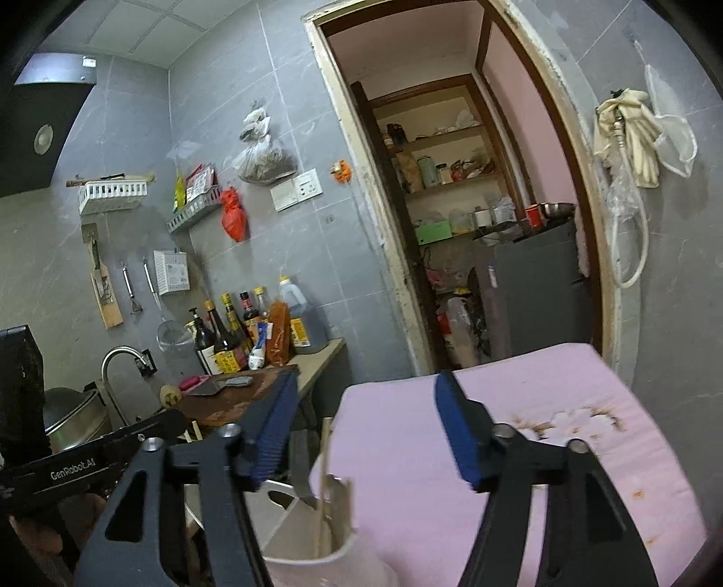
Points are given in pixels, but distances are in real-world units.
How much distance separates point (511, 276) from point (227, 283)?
45.20 inches

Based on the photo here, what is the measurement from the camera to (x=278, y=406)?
0.095 m

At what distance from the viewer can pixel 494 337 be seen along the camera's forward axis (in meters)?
1.447

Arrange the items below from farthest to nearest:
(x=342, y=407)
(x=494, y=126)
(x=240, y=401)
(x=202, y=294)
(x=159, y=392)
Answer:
(x=494, y=126) → (x=202, y=294) → (x=159, y=392) → (x=240, y=401) → (x=342, y=407)

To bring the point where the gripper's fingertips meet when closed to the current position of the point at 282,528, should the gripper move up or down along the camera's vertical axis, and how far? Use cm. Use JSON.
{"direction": "down", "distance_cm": 13.6}

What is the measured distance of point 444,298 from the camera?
1.824 meters

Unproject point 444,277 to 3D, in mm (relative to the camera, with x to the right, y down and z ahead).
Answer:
(571, -189, 1882)

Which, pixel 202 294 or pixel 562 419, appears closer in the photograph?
pixel 562 419

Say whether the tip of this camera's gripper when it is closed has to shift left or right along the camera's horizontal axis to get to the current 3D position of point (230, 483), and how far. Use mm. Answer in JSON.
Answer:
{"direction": "left", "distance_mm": 37}

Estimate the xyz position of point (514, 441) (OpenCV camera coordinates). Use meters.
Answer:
(0.048, 0.043, 0.070)

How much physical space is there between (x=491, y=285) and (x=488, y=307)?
24.0 centimetres

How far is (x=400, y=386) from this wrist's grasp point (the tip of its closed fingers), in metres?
0.397

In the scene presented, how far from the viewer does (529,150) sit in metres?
1.268

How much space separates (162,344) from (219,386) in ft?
0.987

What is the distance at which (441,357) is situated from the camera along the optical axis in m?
1.628

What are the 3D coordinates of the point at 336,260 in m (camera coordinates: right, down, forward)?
(-0.082, -0.137, 0.849)

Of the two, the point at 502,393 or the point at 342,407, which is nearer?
the point at 502,393

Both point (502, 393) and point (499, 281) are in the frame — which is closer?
point (502, 393)

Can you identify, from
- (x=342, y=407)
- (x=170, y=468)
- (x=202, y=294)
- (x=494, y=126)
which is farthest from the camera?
(x=494, y=126)

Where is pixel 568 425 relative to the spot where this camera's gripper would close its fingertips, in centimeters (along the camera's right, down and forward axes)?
(27.2, 12.4, 13.8)

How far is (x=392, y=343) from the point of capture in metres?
0.884

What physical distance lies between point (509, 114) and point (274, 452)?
6.571 feet

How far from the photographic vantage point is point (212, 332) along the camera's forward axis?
2.819 feet

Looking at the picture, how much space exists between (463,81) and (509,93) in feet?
1.799

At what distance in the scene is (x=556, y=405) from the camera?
312 mm

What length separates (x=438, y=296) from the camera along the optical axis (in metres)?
1.859

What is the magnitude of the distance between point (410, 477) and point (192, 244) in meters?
1.129
